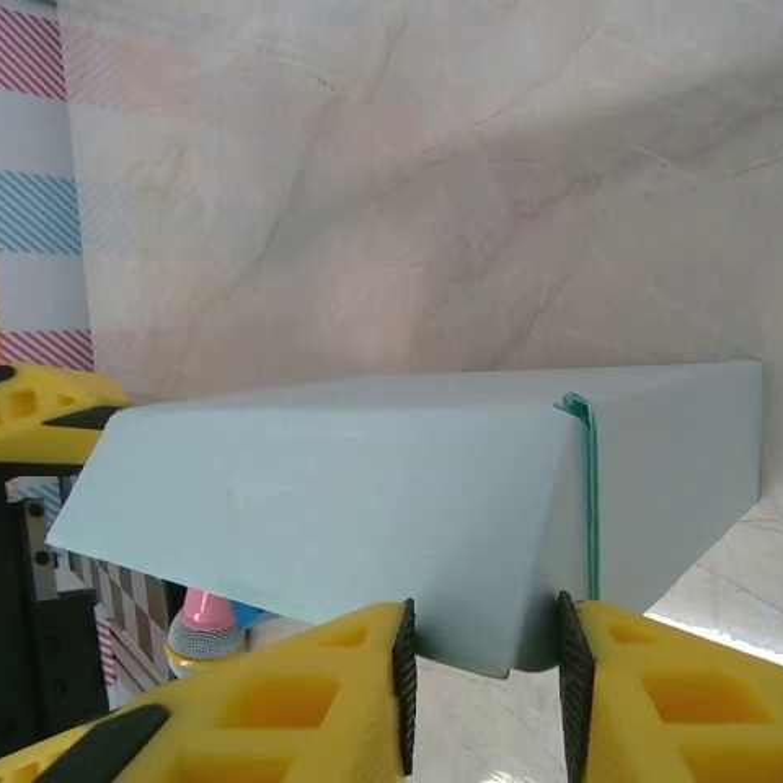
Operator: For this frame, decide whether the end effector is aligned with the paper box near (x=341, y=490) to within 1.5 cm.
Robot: no
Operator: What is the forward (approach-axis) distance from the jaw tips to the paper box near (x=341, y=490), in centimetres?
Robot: Approx. 3.0 cm.
